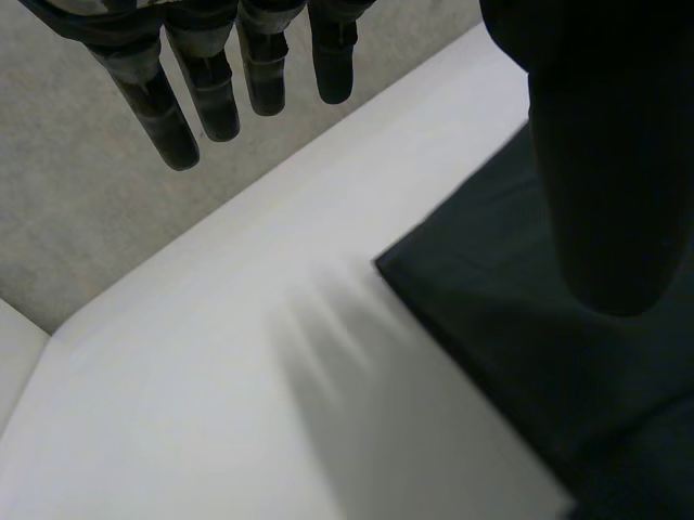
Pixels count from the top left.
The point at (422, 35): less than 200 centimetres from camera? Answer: Yes.
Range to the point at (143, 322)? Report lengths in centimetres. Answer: Around 47.1 centimetres.
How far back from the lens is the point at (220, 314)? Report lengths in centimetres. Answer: Around 39.7 centimetres.
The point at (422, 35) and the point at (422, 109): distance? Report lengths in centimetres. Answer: Around 22.0 centimetres.
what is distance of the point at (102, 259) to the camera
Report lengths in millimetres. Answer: Around 624 millimetres.
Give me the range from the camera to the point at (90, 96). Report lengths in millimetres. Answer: Around 550 millimetres.
